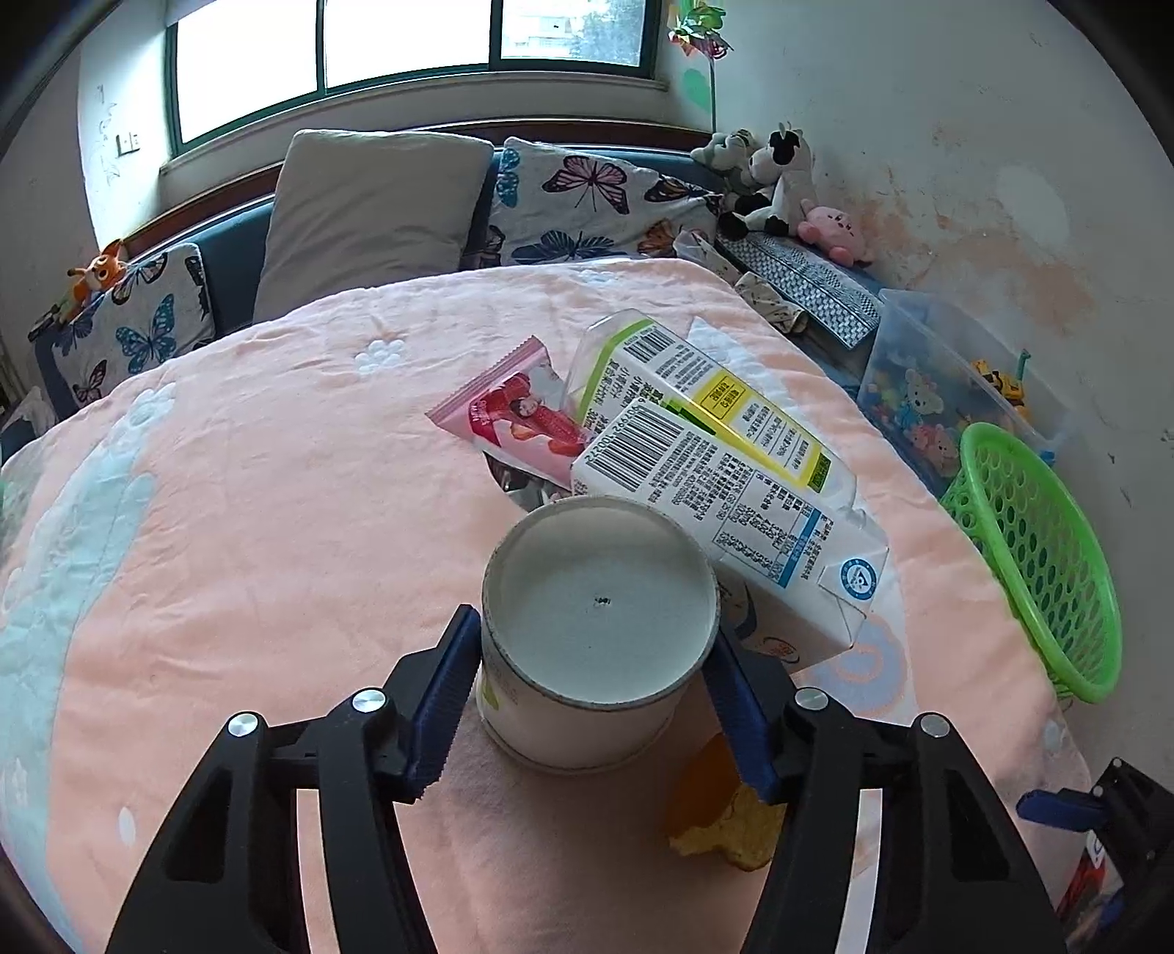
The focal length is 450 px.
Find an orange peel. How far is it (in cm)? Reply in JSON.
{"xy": [723, 808], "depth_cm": 11.2}
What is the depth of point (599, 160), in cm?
87.0
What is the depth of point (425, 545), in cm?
19.8
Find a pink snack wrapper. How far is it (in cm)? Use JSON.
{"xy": [514, 419], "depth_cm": 21.8}
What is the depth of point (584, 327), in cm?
32.8
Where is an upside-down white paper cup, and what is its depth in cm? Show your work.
Position in the image: (599, 624)
Opposite edges: (480, 628), (714, 642)
Apparent size = √((714 − 480)² + (642 − 628)²) = 234 px
Physical size ≈ 4.9 cm
Distance from the camera = focal length × physical size ÷ apparent size = 450 × 4.9 ÷ 234 = 9.4 cm
